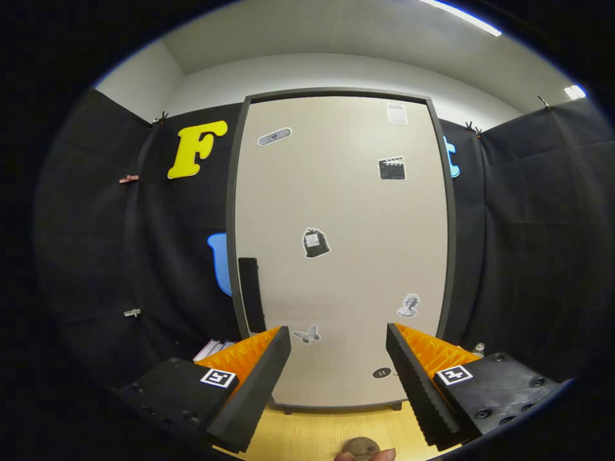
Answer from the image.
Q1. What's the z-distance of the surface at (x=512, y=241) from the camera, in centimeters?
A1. About 52.6 centimeters from the camera.

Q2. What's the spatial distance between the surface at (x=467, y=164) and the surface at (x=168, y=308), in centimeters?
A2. Around 152.0 centimeters, point to point.

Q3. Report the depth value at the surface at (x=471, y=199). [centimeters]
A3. 64.4 centimeters from the camera.

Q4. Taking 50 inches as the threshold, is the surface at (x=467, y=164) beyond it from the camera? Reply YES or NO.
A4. NO

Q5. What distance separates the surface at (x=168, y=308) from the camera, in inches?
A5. Around 30.9 inches.

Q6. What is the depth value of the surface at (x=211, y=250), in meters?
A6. Close to 0.814 meters.

